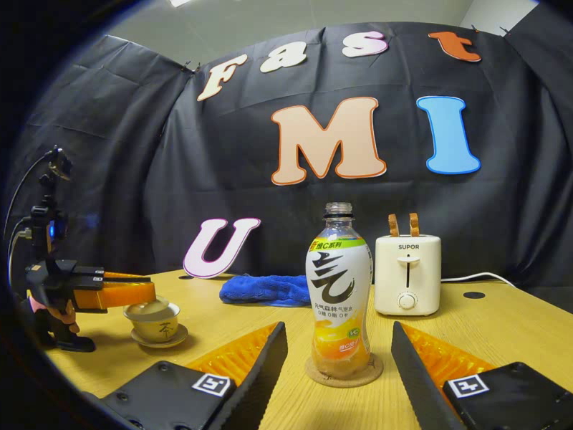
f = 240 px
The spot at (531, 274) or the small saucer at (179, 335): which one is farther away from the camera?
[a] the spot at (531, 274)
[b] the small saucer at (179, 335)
a

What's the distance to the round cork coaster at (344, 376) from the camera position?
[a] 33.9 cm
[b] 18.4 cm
b

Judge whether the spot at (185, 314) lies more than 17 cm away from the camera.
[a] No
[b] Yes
b

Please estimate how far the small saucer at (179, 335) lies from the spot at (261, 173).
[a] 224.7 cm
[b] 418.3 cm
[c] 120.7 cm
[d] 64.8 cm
d

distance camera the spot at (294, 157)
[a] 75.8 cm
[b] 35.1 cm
a

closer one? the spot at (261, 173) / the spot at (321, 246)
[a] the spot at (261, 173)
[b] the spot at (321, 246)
b

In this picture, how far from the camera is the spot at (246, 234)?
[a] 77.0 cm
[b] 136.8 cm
a

